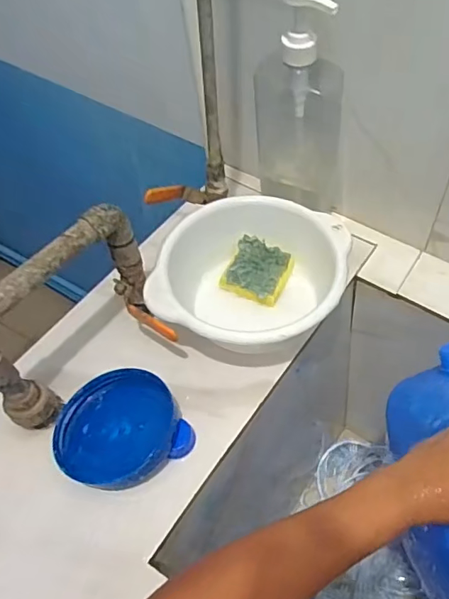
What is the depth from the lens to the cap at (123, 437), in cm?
51.0
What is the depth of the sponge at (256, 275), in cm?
60.7
